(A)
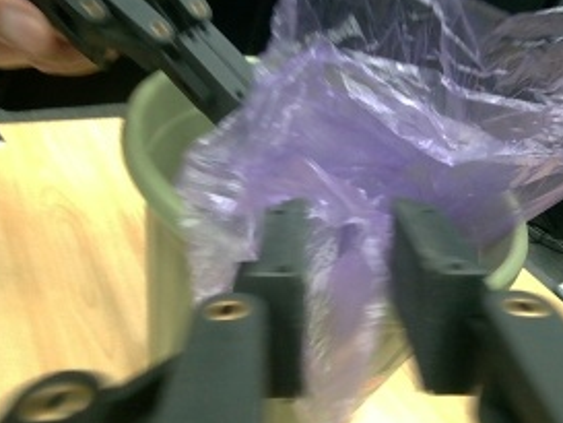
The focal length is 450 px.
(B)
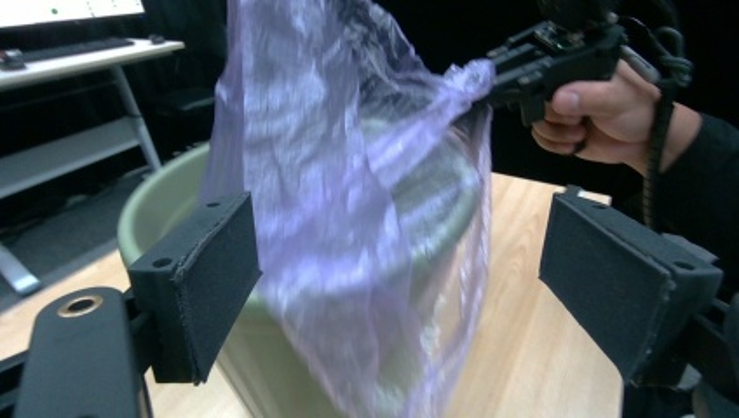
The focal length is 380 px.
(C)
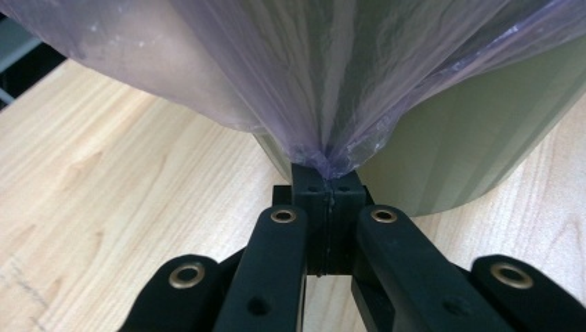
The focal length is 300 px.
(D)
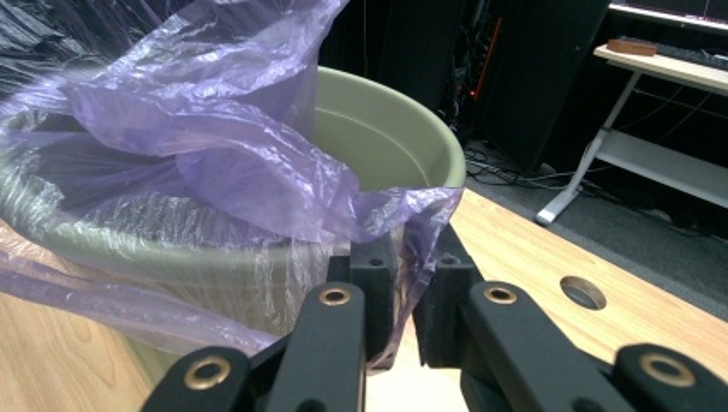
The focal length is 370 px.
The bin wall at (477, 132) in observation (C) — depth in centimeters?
10
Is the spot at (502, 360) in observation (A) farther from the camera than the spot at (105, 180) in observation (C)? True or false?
false
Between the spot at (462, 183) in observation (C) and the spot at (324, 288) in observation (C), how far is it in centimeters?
8
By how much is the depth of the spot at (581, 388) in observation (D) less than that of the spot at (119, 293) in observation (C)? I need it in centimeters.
12
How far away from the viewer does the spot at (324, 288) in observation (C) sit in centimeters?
14
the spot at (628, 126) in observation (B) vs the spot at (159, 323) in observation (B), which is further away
spot at (628, 126) in observation (B)
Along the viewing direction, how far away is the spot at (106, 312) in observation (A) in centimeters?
36
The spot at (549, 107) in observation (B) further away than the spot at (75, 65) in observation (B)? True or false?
false
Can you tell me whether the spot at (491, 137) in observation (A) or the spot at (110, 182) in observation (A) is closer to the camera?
spot at (491, 137) in observation (A)
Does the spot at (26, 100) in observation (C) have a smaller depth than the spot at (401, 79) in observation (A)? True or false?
false
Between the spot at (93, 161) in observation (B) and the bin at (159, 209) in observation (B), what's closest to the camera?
bin at (159, 209) in observation (B)
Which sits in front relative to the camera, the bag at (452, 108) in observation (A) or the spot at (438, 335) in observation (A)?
spot at (438, 335) in observation (A)
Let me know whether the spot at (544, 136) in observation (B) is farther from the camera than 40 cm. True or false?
false
